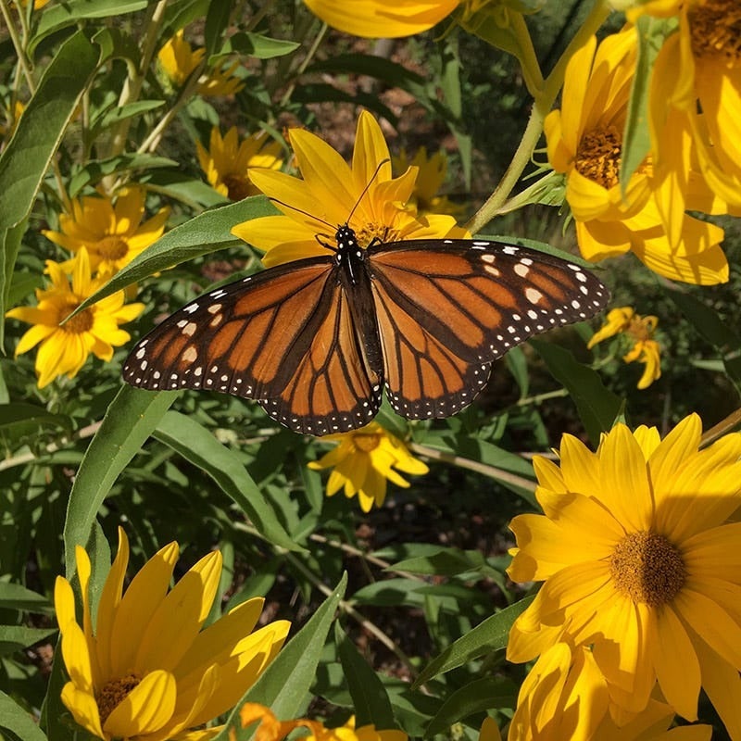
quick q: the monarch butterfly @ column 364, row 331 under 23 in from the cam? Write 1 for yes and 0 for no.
1

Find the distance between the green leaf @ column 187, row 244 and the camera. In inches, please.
8.0 in

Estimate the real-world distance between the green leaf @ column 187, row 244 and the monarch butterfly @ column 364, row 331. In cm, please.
6.3 cm

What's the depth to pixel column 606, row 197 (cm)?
18.3 cm

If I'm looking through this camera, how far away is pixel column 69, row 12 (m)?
0.246 m

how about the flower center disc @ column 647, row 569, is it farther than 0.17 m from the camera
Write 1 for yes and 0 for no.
1

